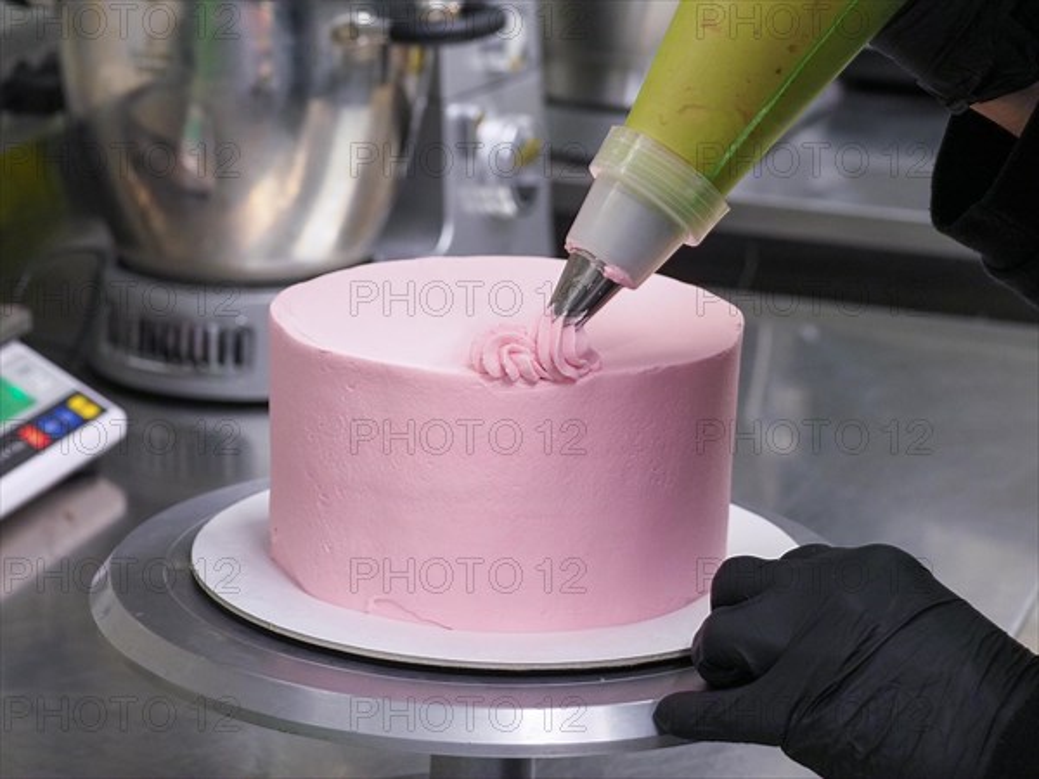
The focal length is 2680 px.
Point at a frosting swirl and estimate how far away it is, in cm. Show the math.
Pixel: (534, 352)
Edges: (470, 354), (594, 352)
Size in pixels = sqrt((594 - 470)**2 + (354 - 352)**2) = 124 px
True size ~ 4.7 cm
Depth = focal length * true size / size in pixels = 2680 * 4.7 / 124 = 101.6 cm
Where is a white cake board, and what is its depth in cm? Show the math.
Pixel: (419, 643)
Edges: (201, 585), (788, 549)
Size in pixels = sqrt((788 - 201)**2 + (585 - 549)**2) = 588 px
True size ~ 22.8 cm
Depth = focal length * true size / size in pixels = 2680 * 22.8 / 588 = 103.9 cm
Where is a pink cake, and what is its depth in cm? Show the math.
Pixel: (499, 450)
Edges: (274, 430), (731, 468)
Size in pixels = sqrt((731 - 274)**2 + (468 - 430)**2) = 459 px
True size ~ 17.9 cm
Depth = focal length * true size / size in pixels = 2680 * 17.9 / 459 = 104.5 cm
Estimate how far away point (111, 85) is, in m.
1.49
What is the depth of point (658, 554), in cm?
106.0
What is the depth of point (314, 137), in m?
1.50
